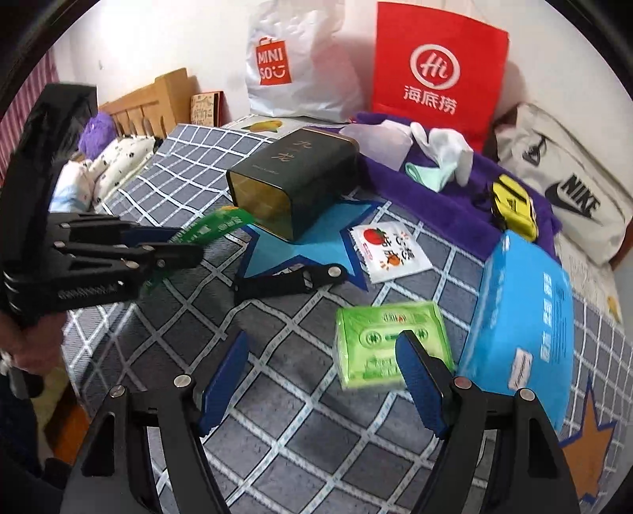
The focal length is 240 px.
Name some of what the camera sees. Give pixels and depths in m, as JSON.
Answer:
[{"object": "light green tissue pack", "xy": [380, 348], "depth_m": 0.139}, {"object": "white strawberry wipe packet", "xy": [388, 249], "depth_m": 0.214}, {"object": "green packet", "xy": [214, 225], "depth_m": 0.172}, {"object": "blue tissue box", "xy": [522, 332], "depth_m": 0.109}, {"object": "checked bedspread", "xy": [277, 435], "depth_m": 0.128}, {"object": "tin", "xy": [293, 186], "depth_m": 0.183}]

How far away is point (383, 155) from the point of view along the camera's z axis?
0.922 ft

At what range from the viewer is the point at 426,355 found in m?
0.088

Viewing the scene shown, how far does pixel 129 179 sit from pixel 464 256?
47.74 inches

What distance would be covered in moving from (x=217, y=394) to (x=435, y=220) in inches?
9.53

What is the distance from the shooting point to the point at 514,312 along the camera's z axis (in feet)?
0.389

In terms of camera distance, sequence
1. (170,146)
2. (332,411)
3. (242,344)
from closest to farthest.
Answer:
(242,344)
(332,411)
(170,146)

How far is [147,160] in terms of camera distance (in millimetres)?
853

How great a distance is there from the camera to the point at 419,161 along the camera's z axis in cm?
32.4

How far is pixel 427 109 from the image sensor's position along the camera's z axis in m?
0.331

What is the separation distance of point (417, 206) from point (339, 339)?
17.0cm

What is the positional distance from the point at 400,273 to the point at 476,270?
89 millimetres

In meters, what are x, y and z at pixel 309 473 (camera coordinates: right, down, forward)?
(-0.008, 0.129, 0.113)

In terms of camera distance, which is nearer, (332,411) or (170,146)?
(332,411)

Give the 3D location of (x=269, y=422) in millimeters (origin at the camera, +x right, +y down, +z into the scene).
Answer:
(-34, 100, 133)

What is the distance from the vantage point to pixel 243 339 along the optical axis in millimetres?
105

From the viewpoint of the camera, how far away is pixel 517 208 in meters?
0.236

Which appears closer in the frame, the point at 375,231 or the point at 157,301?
the point at 157,301
